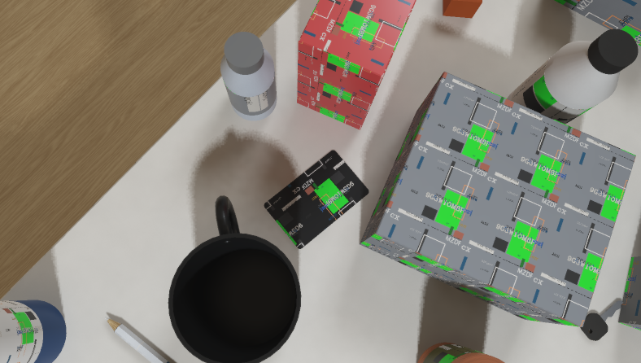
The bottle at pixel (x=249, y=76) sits 386 millimeters from the camera.
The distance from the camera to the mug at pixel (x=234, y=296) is 425 millimeters.
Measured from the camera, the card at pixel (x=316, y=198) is 452 millimeters away.
